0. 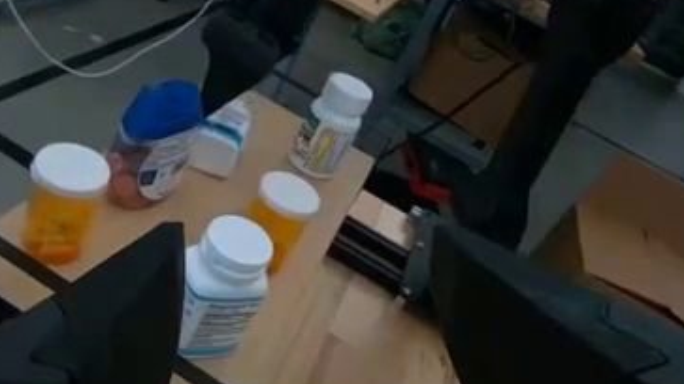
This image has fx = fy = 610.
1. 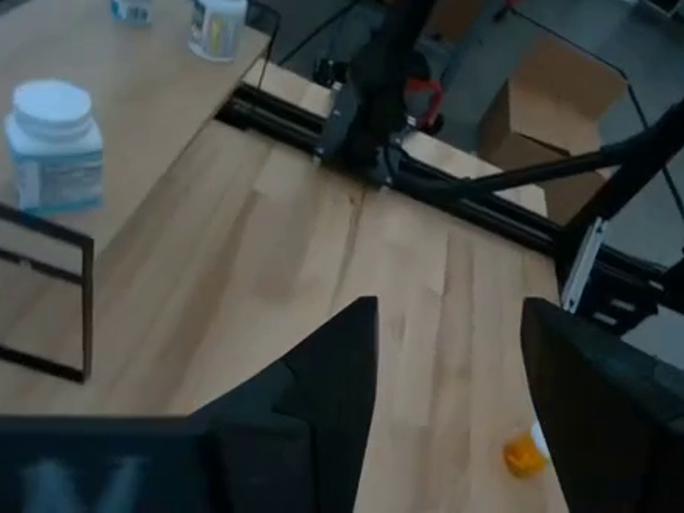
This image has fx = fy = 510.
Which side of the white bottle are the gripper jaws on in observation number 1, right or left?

right

